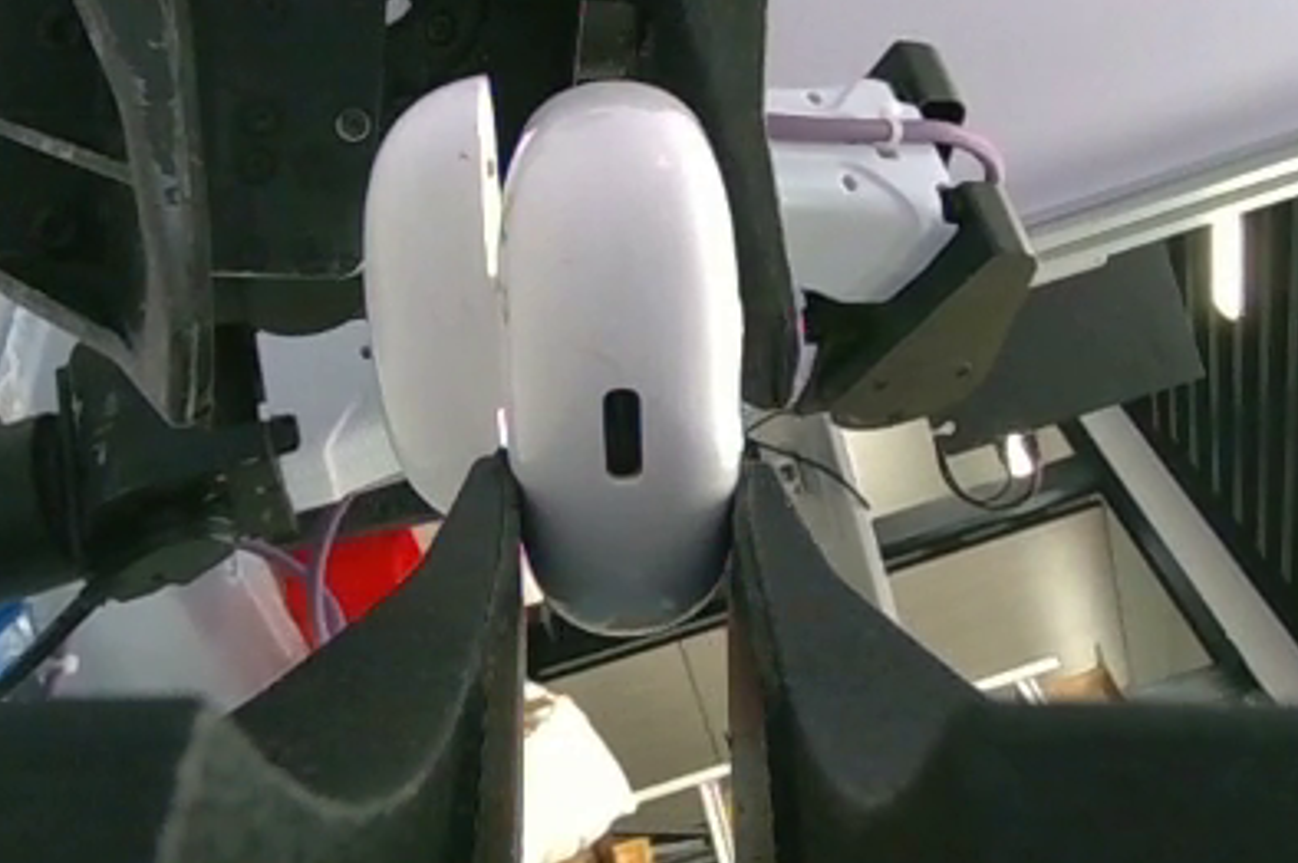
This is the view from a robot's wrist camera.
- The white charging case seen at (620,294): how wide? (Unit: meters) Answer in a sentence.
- The white charging case seen at (620,294) is approximately 0.022 meters in width.
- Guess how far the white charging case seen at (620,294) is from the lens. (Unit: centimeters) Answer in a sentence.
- From the viewpoint of this photo, the white charging case seen at (620,294) is 12.7 centimeters away.
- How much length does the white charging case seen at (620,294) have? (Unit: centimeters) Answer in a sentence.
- Taking its longest dimension, the white charging case seen at (620,294) measures about 5.2 centimeters.
